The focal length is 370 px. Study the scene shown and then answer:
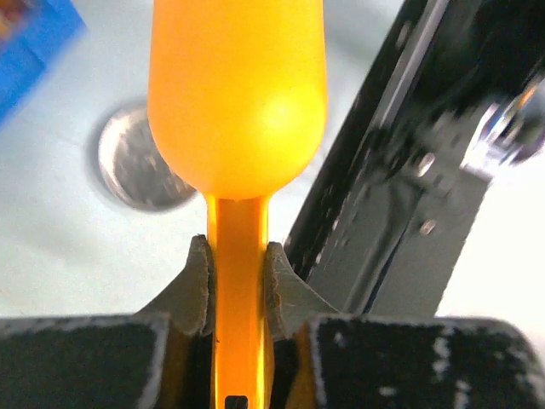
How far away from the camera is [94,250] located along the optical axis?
11.09 inches

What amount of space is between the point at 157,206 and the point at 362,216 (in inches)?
6.86

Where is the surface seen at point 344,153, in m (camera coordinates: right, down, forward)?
(0.063, -0.045, 0.331)

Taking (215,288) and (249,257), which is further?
(249,257)

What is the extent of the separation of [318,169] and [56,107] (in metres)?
0.221

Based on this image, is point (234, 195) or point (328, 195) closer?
point (234, 195)

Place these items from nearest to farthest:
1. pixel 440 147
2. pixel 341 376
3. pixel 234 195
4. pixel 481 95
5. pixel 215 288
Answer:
pixel 341 376, pixel 215 288, pixel 234 195, pixel 481 95, pixel 440 147

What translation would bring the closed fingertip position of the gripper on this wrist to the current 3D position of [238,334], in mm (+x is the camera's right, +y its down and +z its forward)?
(1, 22, -36)

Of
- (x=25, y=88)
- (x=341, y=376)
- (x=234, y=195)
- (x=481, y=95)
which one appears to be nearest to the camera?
(x=341, y=376)

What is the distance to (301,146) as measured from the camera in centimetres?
11.1

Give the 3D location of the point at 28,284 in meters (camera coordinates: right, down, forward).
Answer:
(-0.190, 0.062, 0.271)

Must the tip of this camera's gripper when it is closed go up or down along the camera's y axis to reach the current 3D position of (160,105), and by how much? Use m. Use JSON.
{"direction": "up", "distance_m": 0.048}

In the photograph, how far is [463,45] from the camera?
28.9cm

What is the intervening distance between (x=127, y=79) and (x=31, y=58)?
0.071 m

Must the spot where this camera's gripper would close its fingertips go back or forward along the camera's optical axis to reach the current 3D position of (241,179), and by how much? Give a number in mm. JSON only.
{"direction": "back", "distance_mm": 40}

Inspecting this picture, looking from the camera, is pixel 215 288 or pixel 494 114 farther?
pixel 494 114

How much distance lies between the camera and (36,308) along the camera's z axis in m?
0.272

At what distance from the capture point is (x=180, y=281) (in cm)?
9.6

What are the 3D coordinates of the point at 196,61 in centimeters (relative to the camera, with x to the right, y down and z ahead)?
(-2.2, -4.0, 10.2)

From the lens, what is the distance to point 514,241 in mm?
352

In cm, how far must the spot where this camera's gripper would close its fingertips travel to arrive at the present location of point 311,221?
18.0

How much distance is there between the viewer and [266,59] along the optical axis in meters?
0.102

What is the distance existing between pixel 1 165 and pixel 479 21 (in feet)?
1.179

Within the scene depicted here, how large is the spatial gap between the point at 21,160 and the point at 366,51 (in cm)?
30.6

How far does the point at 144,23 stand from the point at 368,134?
8.43 inches

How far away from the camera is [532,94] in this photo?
0.362 metres

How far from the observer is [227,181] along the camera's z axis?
109 mm
